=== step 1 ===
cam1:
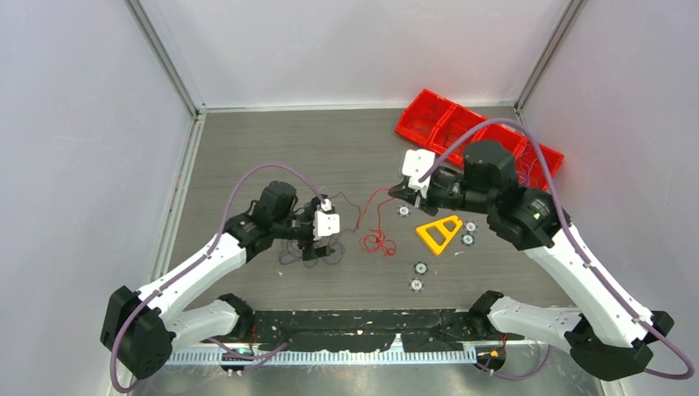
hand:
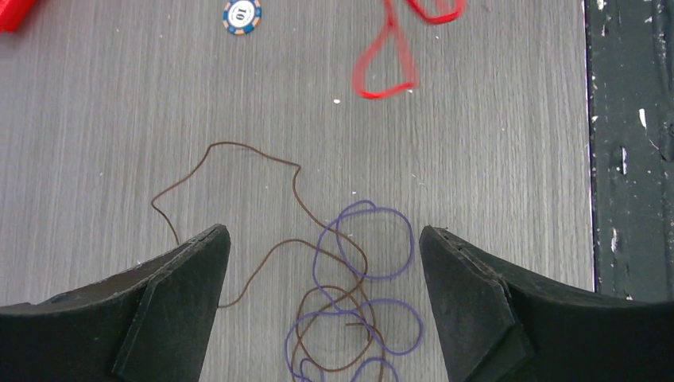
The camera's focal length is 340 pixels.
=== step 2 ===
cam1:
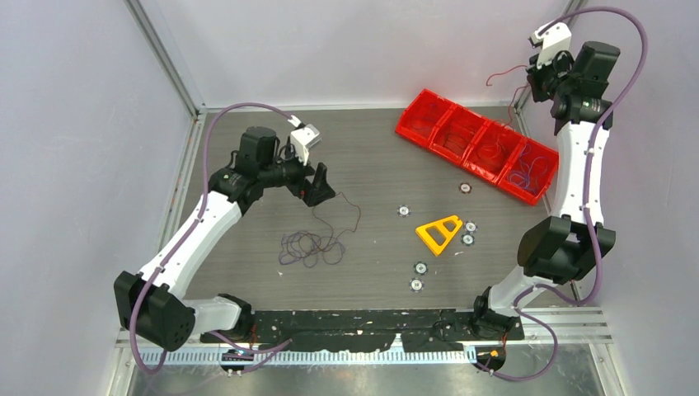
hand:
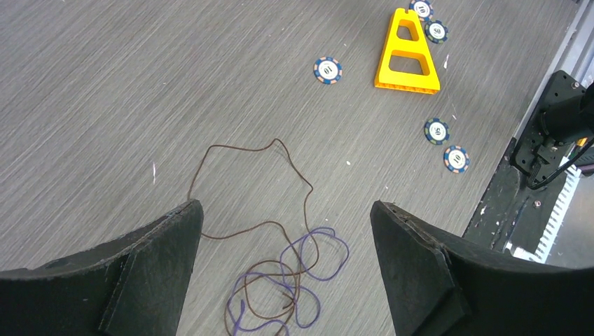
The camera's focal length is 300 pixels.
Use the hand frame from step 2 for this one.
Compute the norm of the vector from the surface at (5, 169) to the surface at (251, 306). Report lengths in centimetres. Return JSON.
{"value_cm": 30.8}
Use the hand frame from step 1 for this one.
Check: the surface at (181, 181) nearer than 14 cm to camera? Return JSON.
{"value": false}
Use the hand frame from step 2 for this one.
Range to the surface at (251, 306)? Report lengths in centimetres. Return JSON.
{"value_cm": 34.8}
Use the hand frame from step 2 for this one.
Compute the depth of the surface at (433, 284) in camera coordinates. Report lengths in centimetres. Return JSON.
{"value_cm": 8.6}
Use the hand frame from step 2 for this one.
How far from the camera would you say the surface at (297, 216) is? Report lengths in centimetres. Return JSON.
{"value_cm": 37.8}
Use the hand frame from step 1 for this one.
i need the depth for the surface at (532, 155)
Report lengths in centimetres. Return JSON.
{"value_cm": 25.5}
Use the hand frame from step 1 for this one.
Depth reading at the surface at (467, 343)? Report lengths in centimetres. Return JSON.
{"value_cm": 10.2}
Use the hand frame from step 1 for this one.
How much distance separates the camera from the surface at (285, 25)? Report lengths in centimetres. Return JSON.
{"value_cm": 31.7}
